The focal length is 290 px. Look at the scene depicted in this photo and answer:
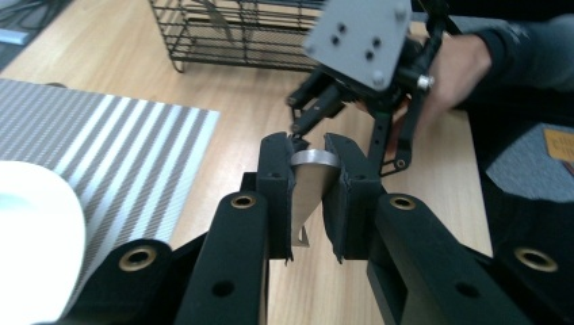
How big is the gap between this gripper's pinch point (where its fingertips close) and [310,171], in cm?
1.6

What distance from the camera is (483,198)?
1.251ft

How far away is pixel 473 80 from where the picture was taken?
253 mm

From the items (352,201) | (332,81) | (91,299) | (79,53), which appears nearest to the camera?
(91,299)

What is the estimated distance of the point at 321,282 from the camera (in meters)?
0.254

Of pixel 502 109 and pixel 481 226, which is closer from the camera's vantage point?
pixel 481 226

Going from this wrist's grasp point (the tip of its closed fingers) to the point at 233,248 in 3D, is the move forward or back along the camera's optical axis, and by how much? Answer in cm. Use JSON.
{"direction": "back", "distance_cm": 5.2}

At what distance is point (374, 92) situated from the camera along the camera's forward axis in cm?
19.1

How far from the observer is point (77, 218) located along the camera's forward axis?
0.802 feet

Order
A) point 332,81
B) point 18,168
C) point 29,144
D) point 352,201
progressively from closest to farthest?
point 352,201 → point 332,81 → point 18,168 → point 29,144

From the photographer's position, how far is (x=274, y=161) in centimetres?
9.0

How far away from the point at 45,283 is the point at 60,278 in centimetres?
2.2

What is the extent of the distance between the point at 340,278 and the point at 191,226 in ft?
0.473

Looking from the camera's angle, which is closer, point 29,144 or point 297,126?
point 297,126

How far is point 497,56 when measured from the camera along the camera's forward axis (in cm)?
25.4

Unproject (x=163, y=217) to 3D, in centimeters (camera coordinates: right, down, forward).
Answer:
(-11.9, 5.2, 28.1)

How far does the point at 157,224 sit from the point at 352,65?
0.738ft

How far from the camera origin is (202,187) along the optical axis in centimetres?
29.9

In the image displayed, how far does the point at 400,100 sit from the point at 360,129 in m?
0.131

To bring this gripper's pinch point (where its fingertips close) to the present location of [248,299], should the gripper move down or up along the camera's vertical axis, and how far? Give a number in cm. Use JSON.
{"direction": "down", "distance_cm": 2.1}

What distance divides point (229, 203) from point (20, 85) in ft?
1.488

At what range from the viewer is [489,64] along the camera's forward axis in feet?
0.841

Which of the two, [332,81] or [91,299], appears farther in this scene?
[332,81]

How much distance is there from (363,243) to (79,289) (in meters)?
0.271

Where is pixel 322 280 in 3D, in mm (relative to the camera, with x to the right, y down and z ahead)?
(31, 103, 254)

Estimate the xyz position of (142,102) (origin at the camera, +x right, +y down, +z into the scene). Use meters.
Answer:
(-0.177, -0.074, 0.359)

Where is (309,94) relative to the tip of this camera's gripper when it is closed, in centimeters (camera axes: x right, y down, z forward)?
(0.8, -5.7, 12.5)
